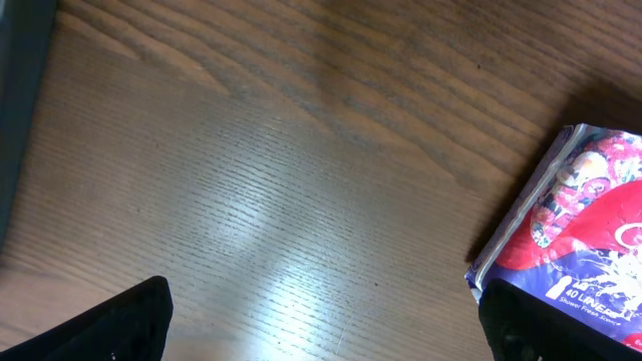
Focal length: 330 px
How big is the sideways gap from the hand to the package, and which way? Use a full sentence.
The left/right gap between the gripper fingers and the package measures 5.2 inches to the right.
would 4 inches of forward travel leave the gripper short of the package
no
